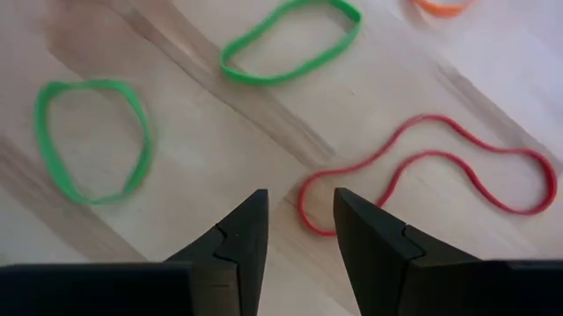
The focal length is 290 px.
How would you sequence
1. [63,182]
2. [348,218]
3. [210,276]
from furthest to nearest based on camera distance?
[63,182], [348,218], [210,276]

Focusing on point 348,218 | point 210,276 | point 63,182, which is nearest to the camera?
point 210,276

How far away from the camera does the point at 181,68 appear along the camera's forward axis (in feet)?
0.469

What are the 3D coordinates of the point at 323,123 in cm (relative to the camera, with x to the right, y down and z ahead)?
(2.2, -1.8, 14.5)

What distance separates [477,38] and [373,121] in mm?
73

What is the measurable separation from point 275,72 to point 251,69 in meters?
0.013

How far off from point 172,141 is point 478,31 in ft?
0.557

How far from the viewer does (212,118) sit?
14.3 centimetres

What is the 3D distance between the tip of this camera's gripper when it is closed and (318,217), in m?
0.037

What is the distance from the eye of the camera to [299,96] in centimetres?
14.5

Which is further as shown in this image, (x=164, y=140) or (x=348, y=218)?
(x=164, y=140)

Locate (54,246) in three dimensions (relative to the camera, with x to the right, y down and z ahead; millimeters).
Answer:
(-109, 42, 137)

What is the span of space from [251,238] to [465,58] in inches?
5.96

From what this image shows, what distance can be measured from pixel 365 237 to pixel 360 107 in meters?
0.085

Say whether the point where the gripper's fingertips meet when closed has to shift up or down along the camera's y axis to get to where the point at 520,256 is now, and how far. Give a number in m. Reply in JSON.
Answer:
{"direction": "down", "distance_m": 0.033}

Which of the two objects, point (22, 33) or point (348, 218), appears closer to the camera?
point (348, 218)

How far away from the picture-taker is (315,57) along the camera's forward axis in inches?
5.77

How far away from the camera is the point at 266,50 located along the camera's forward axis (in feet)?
0.477

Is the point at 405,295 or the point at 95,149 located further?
the point at 95,149

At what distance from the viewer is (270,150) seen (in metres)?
0.144

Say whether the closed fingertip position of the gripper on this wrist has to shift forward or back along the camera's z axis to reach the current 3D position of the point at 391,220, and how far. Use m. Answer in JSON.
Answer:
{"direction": "back", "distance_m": 0.031}

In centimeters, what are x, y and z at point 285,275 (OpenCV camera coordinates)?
(0.3, 5.8, 14.1)

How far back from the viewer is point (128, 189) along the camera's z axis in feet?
0.457

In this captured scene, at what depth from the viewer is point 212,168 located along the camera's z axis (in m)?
0.142

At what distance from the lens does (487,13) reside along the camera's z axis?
15.2cm

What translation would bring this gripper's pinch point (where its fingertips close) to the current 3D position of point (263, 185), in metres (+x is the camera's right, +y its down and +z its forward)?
(-0.019, -0.005, 0.034)

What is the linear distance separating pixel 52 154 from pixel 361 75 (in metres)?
0.159
